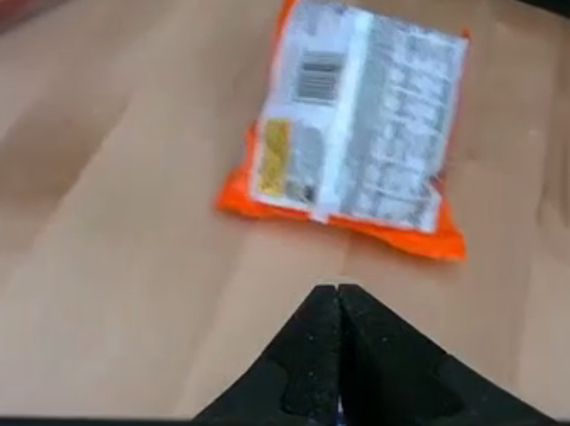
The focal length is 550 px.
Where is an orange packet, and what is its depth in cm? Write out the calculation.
Location: (352, 131)
Edge pixels: (341, 225), (389, 17)
Span in pixels = sqrt((389 - 341)^2 + (225 - 17)^2) = 213 px
Real span ≈ 11.1 cm
Distance from the camera = focal length * real span / span in pixels = 550 * 11.1 / 213 = 28.7 cm
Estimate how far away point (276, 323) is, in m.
0.258
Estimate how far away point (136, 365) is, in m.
0.240
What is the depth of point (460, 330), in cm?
26.9
